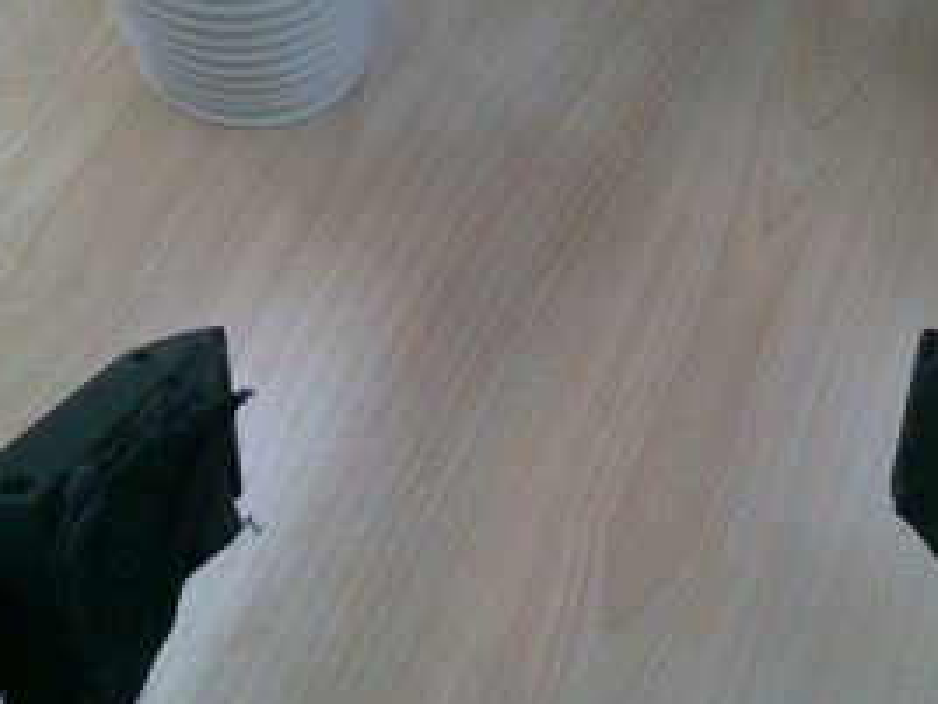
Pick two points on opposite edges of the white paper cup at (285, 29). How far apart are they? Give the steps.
Physical span ≈ 6.6 cm
Edge pixels: (127, 29), (372, 29)
Span in pixels = 372 − 127 = 245 px
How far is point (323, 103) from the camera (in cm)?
22.4
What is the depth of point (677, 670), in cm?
18.2
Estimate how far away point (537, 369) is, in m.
0.206
